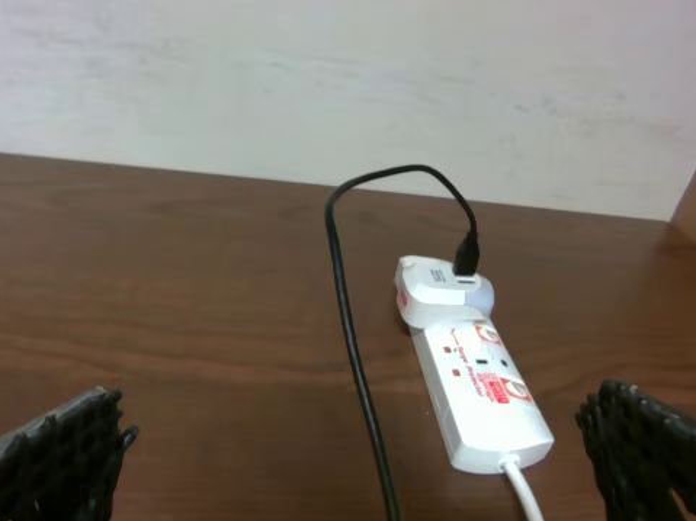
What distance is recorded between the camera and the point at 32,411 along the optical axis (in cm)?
27.2

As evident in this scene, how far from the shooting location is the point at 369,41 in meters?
0.534

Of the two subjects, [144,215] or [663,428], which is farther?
[144,215]

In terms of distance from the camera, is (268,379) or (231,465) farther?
(268,379)

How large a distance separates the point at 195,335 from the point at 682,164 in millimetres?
679

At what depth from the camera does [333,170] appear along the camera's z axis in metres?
0.611

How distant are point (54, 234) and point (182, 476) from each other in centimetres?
29.8

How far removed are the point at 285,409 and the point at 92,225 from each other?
0.294 meters

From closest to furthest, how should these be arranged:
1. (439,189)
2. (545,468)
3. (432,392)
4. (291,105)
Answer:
(545,468) → (432,392) → (291,105) → (439,189)

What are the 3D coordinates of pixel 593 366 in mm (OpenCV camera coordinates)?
(195, 84, 376)

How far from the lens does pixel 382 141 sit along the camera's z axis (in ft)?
1.962

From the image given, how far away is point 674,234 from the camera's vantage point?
2.085 feet

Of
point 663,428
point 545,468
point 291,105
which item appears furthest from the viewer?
point 291,105

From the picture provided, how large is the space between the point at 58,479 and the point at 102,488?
1.5 cm

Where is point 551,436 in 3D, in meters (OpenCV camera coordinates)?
(0.122, 0.105, 0.283)

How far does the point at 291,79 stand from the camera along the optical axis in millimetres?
544

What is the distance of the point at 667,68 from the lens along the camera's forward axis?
582mm

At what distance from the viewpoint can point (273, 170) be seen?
60.2 centimetres

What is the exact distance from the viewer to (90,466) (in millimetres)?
79

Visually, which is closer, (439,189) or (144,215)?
(144,215)

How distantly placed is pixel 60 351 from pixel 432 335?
257 mm

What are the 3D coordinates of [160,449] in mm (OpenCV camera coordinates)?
(-105, 106, 262)

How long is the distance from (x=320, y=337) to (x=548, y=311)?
21.9cm
